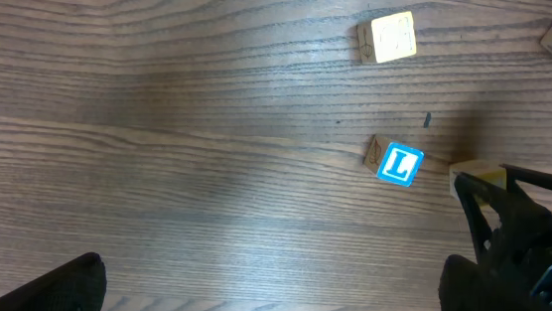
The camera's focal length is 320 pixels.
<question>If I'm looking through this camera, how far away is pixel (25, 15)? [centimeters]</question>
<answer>23.0 cm</answer>
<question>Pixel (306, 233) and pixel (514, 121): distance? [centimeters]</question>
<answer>20.9 cm</answer>
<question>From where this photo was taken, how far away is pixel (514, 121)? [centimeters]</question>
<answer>28.6 cm</answer>
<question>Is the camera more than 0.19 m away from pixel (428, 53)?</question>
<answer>Yes</answer>
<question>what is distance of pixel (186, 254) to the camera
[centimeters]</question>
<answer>29.2 cm</answer>
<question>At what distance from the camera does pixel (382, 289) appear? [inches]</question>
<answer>12.6 in</answer>
